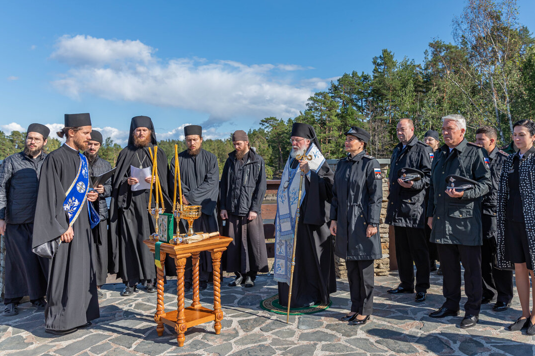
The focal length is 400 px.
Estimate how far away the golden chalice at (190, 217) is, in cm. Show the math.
Edge pixels: (191, 205), (190, 236)
True size ≈ 31.9 cm
Apparent size = √((191 − 190)² + (236 − 205)²) = 31 px
Distance = focal length × true size ÷ apparent size = 400 × 31.9 ÷ 31 = 411.6 cm
